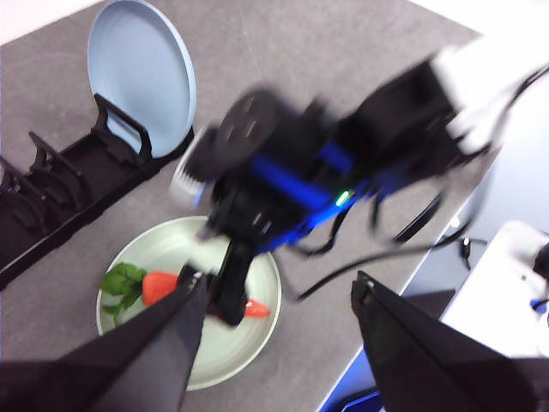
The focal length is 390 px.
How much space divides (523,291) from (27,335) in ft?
1.895

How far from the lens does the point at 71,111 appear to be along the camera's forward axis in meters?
0.624

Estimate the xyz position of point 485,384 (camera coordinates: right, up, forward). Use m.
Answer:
(0.033, -0.029, 0.063)

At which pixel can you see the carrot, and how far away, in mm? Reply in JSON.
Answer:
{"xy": [159, 286], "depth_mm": 431}

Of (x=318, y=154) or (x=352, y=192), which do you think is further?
(x=352, y=192)

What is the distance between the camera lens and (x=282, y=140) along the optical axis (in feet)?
0.749

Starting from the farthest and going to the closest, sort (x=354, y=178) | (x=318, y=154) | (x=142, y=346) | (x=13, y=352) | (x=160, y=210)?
(x=160, y=210) → (x=13, y=352) → (x=354, y=178) → (x=318, y=154) → (x=142, y=346)

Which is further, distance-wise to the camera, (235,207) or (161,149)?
(161,149)

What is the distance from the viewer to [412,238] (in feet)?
1.694

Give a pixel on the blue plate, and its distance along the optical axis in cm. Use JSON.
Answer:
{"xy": [142, 73], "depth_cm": 52.1}

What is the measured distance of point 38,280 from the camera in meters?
0.461

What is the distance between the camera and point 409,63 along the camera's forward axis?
2.376 feet

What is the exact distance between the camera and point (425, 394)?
8.4 cm

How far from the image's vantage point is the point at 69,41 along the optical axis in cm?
72.1

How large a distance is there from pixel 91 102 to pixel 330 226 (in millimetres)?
437

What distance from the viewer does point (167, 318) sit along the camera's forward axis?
0.316 feet

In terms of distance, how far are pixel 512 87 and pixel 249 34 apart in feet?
1.959

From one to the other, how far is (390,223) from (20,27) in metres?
0.745

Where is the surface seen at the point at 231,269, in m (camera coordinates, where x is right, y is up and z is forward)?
(-0.039, -0.050, 0.307)
